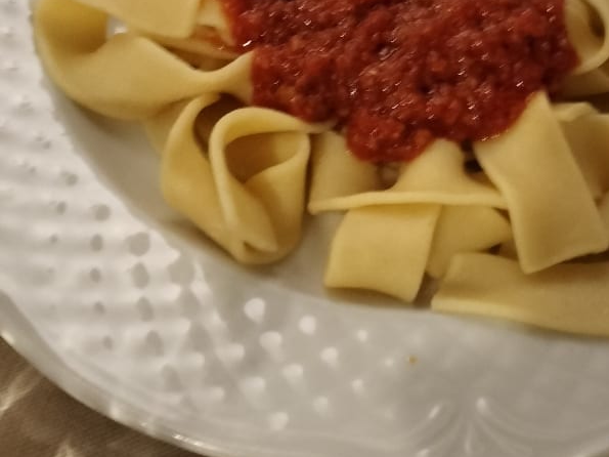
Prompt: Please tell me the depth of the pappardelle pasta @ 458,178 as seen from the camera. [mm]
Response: 394 mm

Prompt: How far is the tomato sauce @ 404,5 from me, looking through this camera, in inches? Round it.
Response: 16 in

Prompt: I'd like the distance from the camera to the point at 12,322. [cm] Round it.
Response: 33 cm

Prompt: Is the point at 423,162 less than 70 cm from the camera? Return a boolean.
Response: true

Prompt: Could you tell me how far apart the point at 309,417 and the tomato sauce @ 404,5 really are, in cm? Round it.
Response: 14 cm

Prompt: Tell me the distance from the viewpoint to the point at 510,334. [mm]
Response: 348 mm

